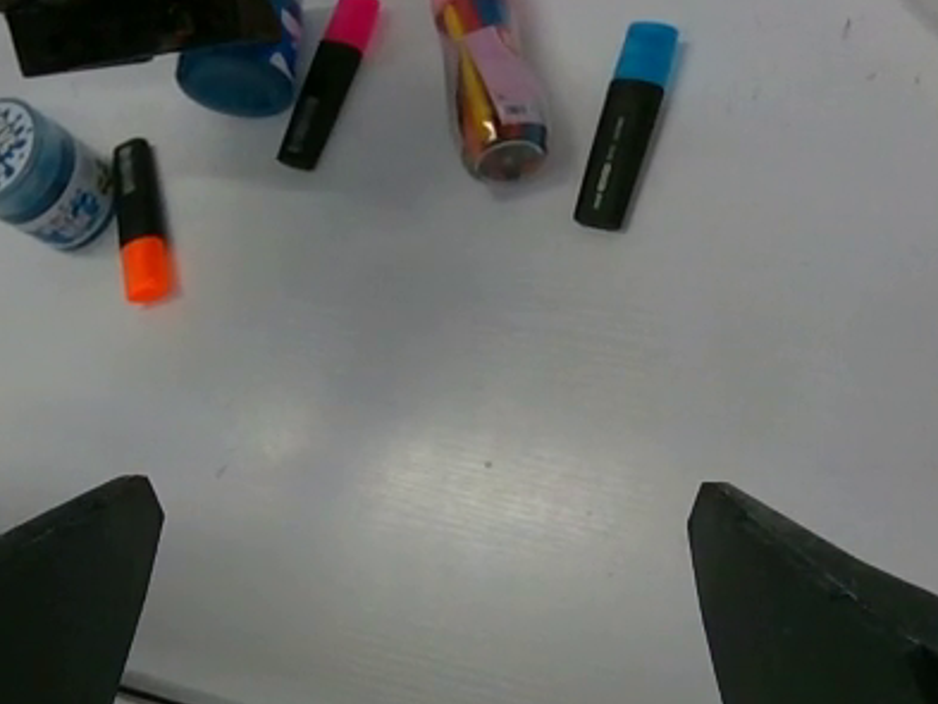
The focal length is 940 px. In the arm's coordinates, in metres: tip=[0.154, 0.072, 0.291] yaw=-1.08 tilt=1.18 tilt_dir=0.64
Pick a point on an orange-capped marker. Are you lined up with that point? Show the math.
Orange-capped marker: at (139, 201)
Going straight down, the gripper lands at: (670, 598)
Offset right in the image ≈ -0.286 m
Offset up in the image ≈ 0.225 m
Image right, in the arm's axes = (cos(yaw), sin(yaw)) = (cos(-1.08), sin(-1.08)) = (0.471, -0.882)
Image up, in the arm's axes = (-sin(yaw), cos(yaw)) = (0.882, 0.471)
Move = offset right × image right + offset up × image up = -0.286 × (0.471, -0.882) + 0.225 × (0.882, 0.471) = (0.064, 0.358) m
Goal = tip + move = (0.154, 0.072) + (0.064, 0.358) = (0.218, 0.430) m
Distance to move = √(0.064² + 0.358²) = 0.364 m
Lined up (within 0.02 m)? 0.364 ≥ 0.02, so no
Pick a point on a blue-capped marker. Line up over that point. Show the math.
Blue-capped marker: at (643, 70)
Going straight down, the gripper lands at: (670, 598)
Offset right in the image ≈ 0.004 m
Offset up in the image ≈ 0.246 m
Image right, in the arm's axes = (cos(yaw), sin(yaw)) = (cos(-1.08), sin(-1.08)) = (0.471, -0.882)
Image up, in the arm's axes = (-sin(yaw), cos(yaw)) = (0.882, 0.471)
Move = offset right × image right + offset up × image up = 0.004 × (0.471, -0.882) + 0.246 × (0.882, 0.471) = (0.219, 0.112) m
Goal = tip + move = (0.154, 0.072) + (0.219, 0.112) = (0.373, 0.184) m
Distance to move = √(0.219² + 0.112²) = 0.246 m
Lined up before the move (within 0.02 m)? 0.246 ≥ 0.02, so no
